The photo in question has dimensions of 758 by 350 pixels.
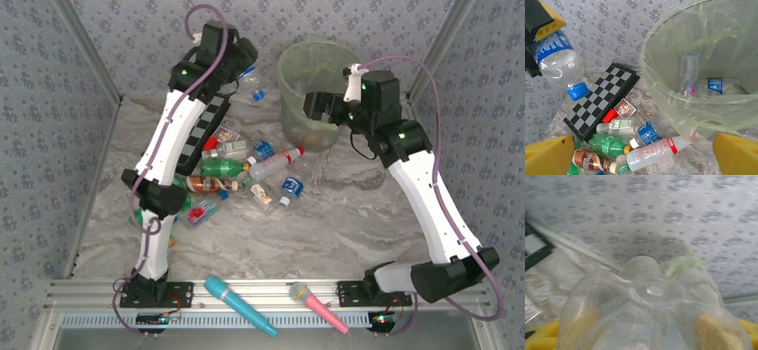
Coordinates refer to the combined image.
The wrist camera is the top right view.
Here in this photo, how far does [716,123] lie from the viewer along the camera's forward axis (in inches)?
8.12

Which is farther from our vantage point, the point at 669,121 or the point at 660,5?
the point at 660,5

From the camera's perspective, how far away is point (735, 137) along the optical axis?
0.271 feet

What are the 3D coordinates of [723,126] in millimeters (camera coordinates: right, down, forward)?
(113, 54, 195)

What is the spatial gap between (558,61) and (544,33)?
0.131 ft

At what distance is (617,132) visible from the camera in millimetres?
481

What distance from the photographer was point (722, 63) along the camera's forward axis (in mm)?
415

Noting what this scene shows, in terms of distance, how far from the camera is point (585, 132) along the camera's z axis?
55.0cm

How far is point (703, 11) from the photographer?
321 millimetres

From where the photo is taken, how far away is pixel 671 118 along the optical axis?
22.7 centimetres

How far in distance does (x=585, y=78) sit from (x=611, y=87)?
27.9 centimetres

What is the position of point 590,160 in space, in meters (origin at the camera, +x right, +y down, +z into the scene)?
(-0.168, 0.235, 0.458)

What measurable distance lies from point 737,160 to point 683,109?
0.13 meters

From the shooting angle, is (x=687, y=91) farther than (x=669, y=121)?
Yes

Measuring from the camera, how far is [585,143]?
22.35 inches

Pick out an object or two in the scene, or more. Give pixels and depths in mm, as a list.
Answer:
- bin (670, 98): 207 mm

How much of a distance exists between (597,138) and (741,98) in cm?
45.5

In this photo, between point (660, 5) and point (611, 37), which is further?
point (611, 37)
